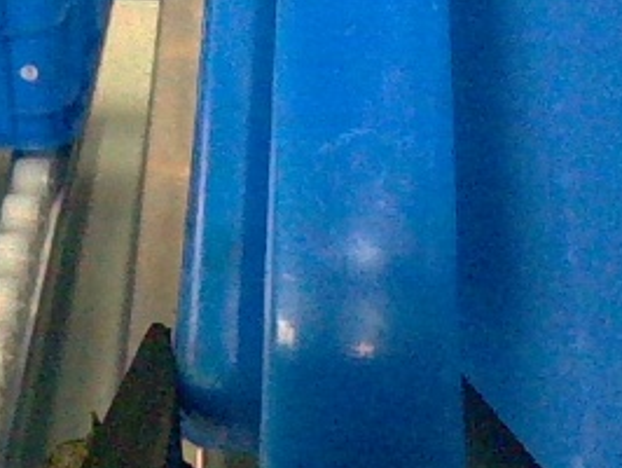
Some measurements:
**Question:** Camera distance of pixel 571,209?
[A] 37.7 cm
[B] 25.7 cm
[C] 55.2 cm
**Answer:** [B]

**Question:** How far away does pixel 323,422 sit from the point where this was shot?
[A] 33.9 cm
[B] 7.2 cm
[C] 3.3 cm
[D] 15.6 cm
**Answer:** [B]

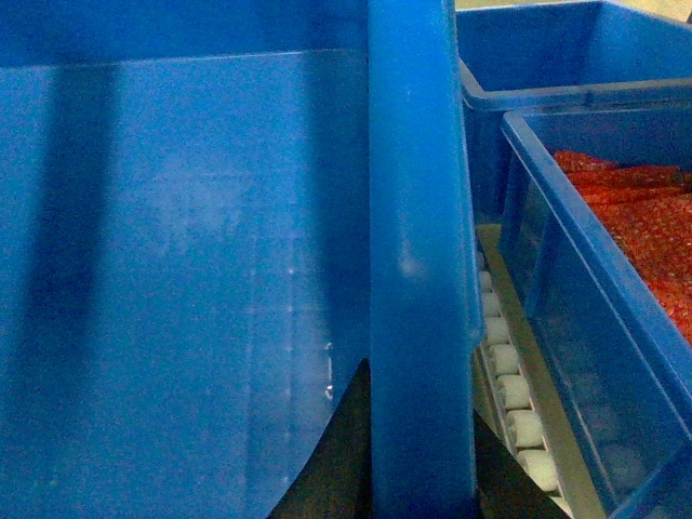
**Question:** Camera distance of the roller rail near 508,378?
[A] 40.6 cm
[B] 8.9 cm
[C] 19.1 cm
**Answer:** [A]

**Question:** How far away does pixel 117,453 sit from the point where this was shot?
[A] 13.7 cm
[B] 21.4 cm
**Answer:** [B]

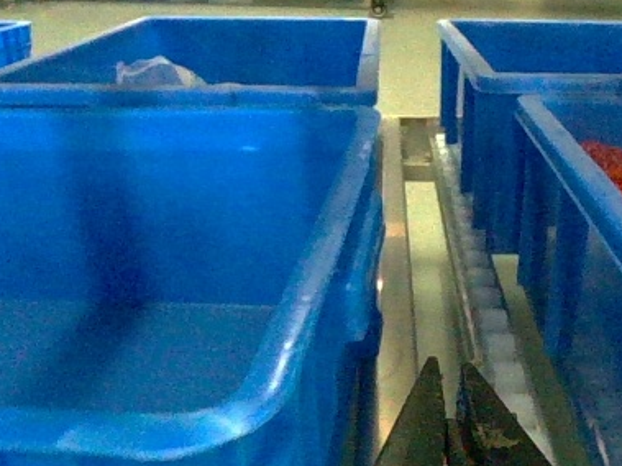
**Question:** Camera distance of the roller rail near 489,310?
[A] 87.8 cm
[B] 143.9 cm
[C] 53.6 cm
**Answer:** [C]

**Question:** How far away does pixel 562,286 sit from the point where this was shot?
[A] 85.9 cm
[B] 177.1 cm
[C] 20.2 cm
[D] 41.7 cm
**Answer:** [D]

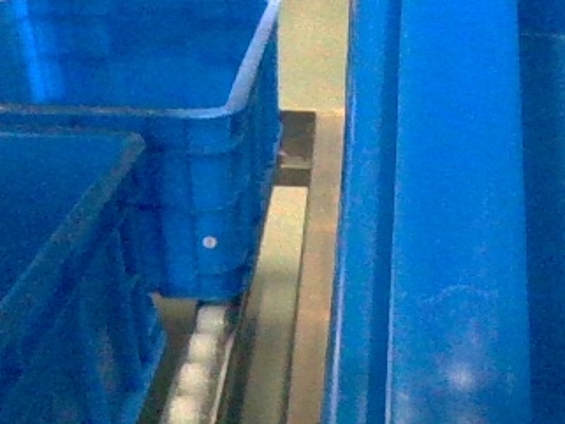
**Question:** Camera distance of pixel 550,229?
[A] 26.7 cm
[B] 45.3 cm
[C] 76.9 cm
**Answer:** [A]

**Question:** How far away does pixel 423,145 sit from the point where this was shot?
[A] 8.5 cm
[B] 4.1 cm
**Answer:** [A]

